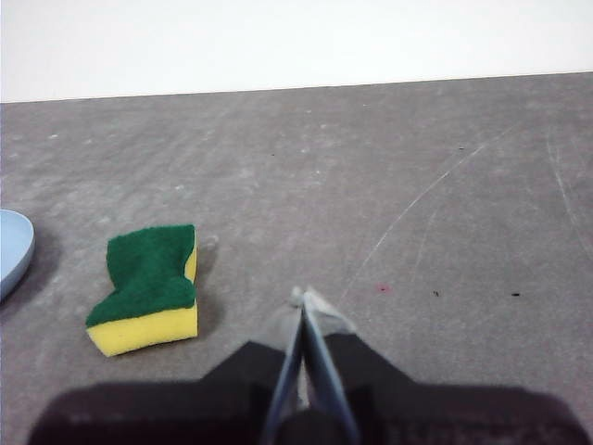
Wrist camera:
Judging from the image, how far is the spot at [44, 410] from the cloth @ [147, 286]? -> 3.6 in
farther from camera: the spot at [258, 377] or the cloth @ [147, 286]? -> The cloth @ [147, 286]
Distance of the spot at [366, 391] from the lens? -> 2.5 in
